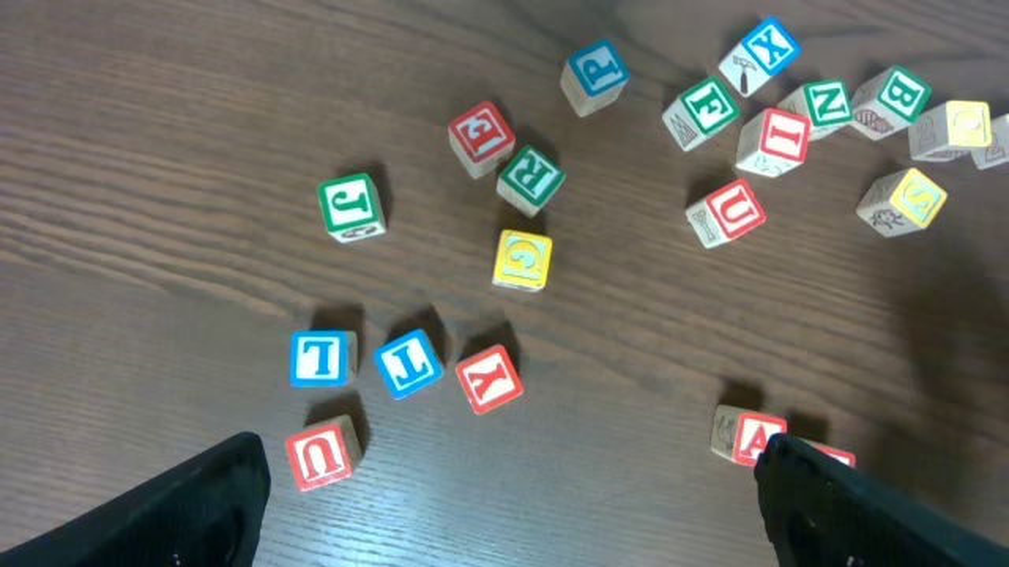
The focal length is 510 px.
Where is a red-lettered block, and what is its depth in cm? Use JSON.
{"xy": [489, 377], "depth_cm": 28.7}
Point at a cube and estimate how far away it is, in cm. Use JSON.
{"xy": [702, 111], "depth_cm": 31.1}
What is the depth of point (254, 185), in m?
0.317
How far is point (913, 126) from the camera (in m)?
0.350
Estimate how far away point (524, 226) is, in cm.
32.7
